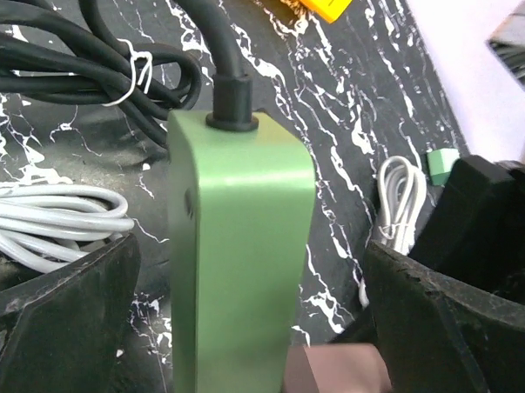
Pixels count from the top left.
So how far away from us is the green socket strip in this picture? No need to be exact. Reply in plain English.

76 mm or so.

